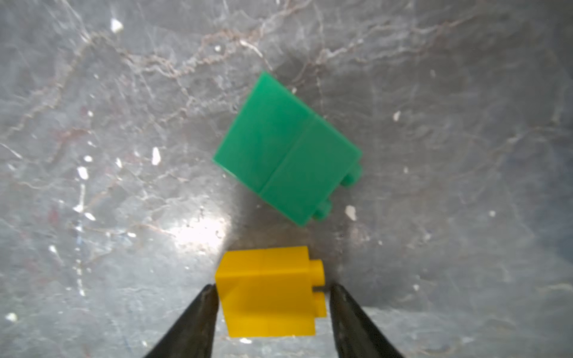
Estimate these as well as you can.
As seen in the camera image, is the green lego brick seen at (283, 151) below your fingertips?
no
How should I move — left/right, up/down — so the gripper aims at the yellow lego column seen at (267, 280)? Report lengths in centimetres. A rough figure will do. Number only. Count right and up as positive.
[0, 2]
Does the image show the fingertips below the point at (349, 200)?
yes
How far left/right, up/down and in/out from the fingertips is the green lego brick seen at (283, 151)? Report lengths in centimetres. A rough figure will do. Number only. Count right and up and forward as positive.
[0, 7, 0]
